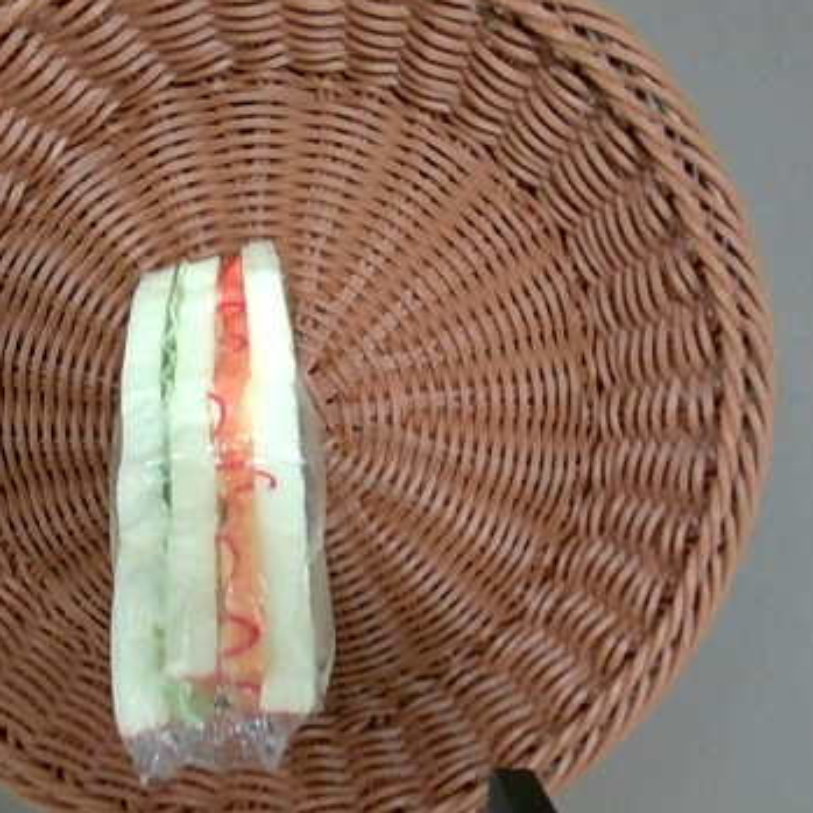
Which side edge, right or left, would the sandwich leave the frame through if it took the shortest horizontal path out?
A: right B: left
B
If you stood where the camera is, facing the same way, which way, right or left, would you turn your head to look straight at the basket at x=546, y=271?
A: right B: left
A
